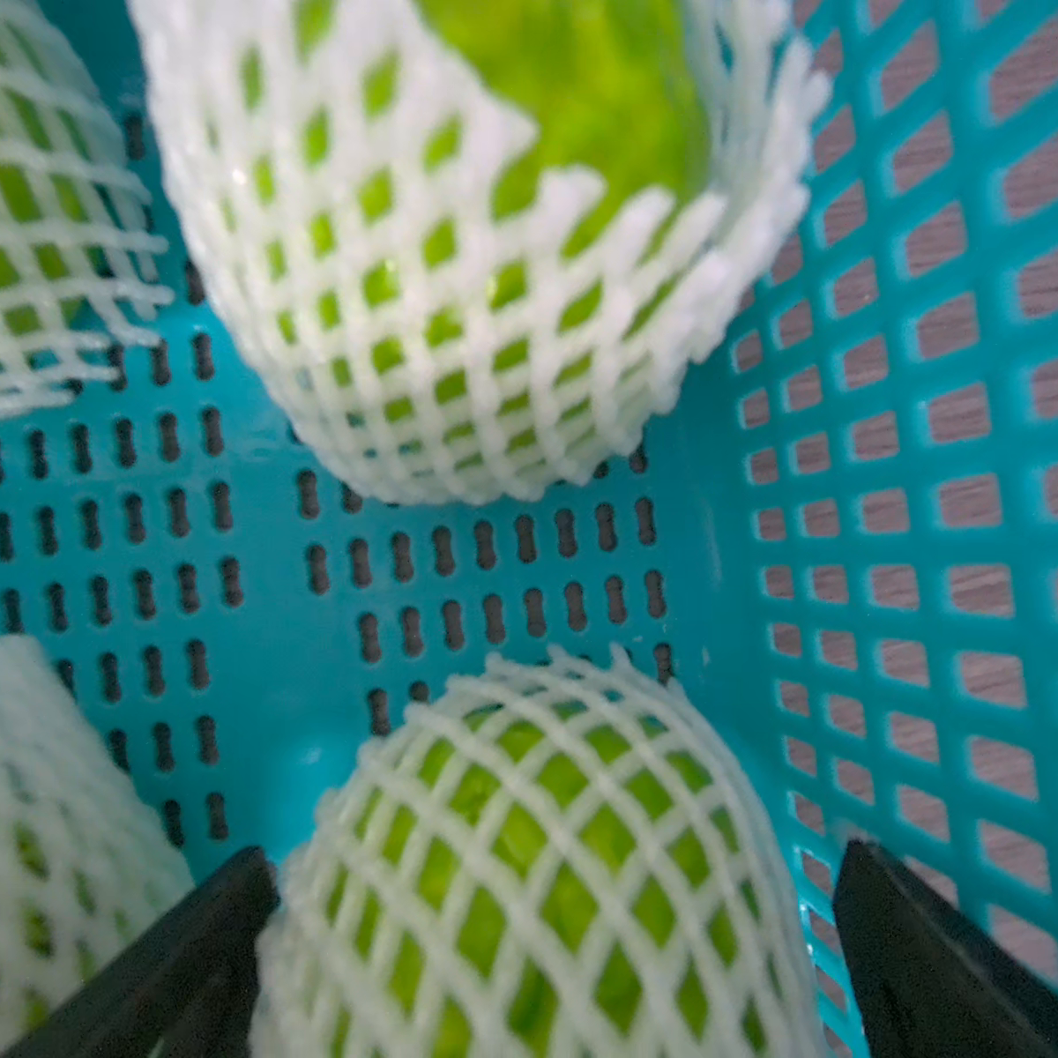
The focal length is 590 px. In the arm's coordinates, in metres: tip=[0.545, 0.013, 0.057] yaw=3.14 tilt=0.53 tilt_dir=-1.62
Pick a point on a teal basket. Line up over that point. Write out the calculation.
Teal basket: at (1038, 551)
Where the gripper would land: (574, 871)
Gap right in the picture ~ 0.052 m
Gap up in the picture ~ 0.047 m
Picture right, in the arm's axes = (cos(yaw), sin(yaw)) = (cos(3.14), sin(3.14)) = (-1.000, 0.002)
Picture up, in the arm's axes = (-sin(yaw), cos(yaw)) = (-0.002, -1.000)
Move = gap right * picture right + gap up * picture up = 0.052 * (-1.000, 0.002) + 0.047 * (-0.002, -1.000) = (-0.052, -0.047) m
Goal = tip + move = (0.545, 0.013) + (-0.052, -0.047) = (0.493, -0.034) m
Length of the move = sqrt((-0.052)**2 + (-0.047)**2) = 0.070 m
Lined up to begin with (within 0.02 m)? 0.070 >= 0.02, so no
